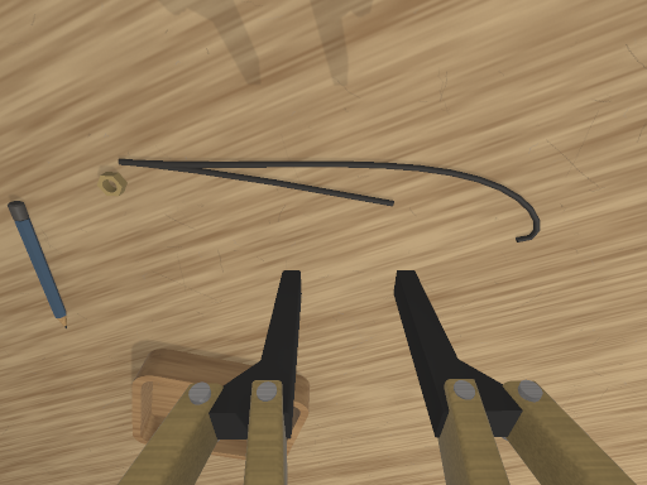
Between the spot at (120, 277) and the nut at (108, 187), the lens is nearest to the nut at (108, 187).
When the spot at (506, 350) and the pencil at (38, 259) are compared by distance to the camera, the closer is the pencil at (38, 259).
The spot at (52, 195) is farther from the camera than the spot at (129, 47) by 43mm.
